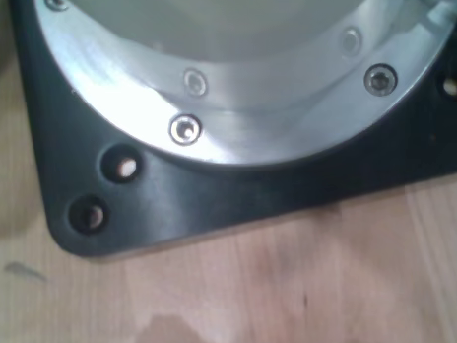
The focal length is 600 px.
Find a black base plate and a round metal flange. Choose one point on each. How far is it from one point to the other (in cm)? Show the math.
Black base plate: pixel (434, 135), depth ~ 16.5 cm
Round metal flange: pixel (286, 105), depth ~ 15.8 cm
Offset in the image plane ~ 4.1 cm
Depth offset = 16.5 - 15.8 = 0.7 cm
Distance = sqrt(offset in the image plane**2 + depth offset**2) = sqrt(4.1**2 + 0.7**2) = 4.2 cm
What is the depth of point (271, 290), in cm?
17.0
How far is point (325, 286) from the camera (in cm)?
16.8
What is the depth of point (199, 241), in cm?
17.3
